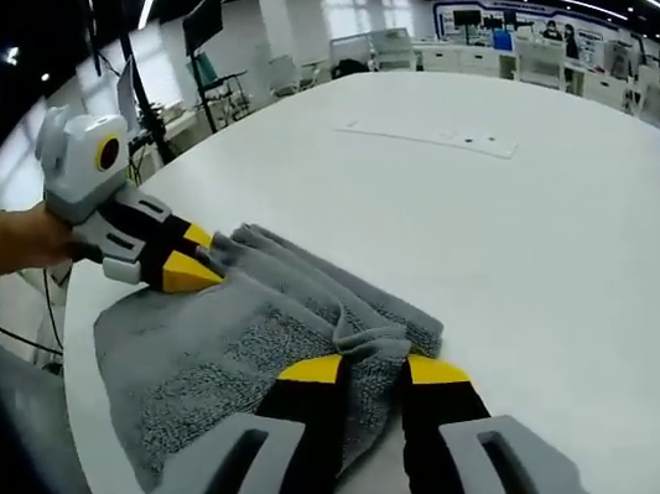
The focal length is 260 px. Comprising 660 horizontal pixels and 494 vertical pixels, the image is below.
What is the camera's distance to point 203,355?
13.2cm

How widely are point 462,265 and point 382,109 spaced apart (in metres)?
0.39

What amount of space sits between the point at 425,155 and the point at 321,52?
15.295ft

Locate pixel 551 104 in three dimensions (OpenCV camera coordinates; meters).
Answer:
(0.477, -0.320, 0.357)

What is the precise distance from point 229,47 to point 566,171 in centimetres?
513.4

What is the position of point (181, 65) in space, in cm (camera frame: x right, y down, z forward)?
(-270.5, -303.2, 314.6)

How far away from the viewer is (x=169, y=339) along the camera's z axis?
14.5 cm

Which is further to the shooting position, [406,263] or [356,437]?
[406,263]

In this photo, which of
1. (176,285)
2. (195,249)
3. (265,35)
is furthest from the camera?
(265,35)

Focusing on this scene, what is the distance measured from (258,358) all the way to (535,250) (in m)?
0.20

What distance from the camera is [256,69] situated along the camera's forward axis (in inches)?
151.79

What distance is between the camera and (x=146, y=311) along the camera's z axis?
0.17 m

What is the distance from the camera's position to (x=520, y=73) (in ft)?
4.79

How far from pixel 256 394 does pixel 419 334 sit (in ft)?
0.28

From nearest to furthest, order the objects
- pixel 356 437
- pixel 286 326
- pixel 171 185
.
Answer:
pixel 356 437
pixel 286 326
pixel 171 185

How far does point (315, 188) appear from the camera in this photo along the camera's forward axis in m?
0.28

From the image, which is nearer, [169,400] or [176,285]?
[169,400]

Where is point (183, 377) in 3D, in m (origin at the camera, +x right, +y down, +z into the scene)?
(-0.088, 0.075, 0.122)

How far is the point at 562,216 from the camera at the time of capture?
157 millimetres

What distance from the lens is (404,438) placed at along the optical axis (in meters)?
0.10

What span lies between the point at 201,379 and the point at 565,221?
0.939ft

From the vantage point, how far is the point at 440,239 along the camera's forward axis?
18.0 cm

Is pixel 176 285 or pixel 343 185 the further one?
pixel 343 185
